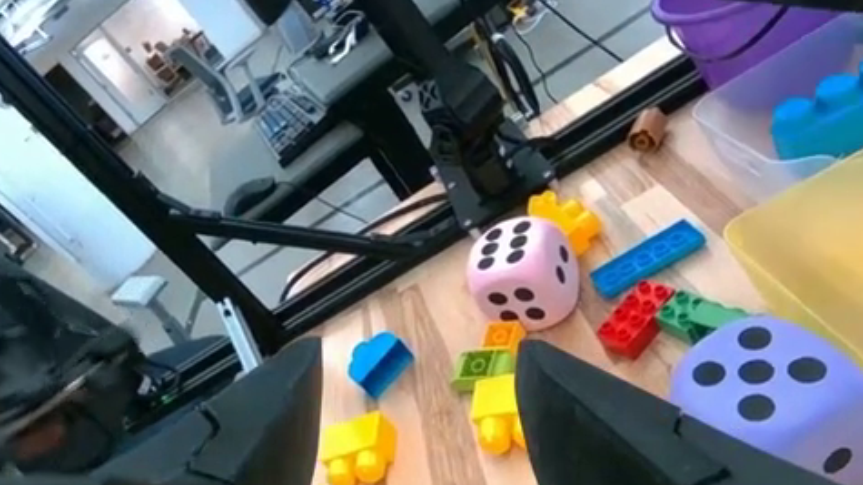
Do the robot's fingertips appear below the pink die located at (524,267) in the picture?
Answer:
Yes.
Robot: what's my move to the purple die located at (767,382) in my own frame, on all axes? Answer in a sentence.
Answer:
Head 20.4 cm to the right, 11.6 cm down and 17.7 cm forward.
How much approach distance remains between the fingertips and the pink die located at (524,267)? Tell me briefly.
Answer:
38.0 cm or so.
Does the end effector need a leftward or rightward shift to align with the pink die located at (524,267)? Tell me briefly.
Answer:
Hmm, right.
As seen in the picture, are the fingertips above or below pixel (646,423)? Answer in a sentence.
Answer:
In the picture, the fingertips are above pixel (646,423).
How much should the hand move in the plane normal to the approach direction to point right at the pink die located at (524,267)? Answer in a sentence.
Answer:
To line the gripper up with the pink die located at (524,267) in its own frame, it should move 12.3 cm to the right and 12.9 cm down.
